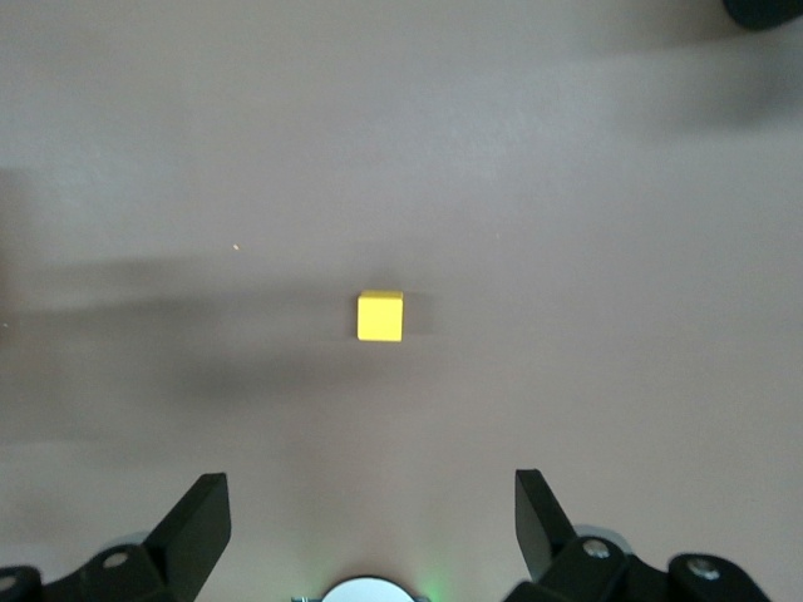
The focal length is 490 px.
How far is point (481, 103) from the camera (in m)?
0.53
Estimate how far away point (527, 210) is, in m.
0.56
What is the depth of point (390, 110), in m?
0.54
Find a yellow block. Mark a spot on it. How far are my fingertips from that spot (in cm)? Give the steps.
Where the fingertips would meet: pixel (372, 479), depth ~ 16.4 cm
Yellow block: pixel (380, 307), depth ~ 53.9 cm
Ahead = object depth - fingertip depth = 53.9 - 16.4 = 37.5 cm
Right of the fingertips ~ -1.6 cm
Down from the fingertips ~ -5.4 cm
Total distance = sqrt(ahead**2 + right**2 + down**2) = sqrt(37.5**2 + (-1.6)**2 + (-5.4)**2) = 37.9 cm
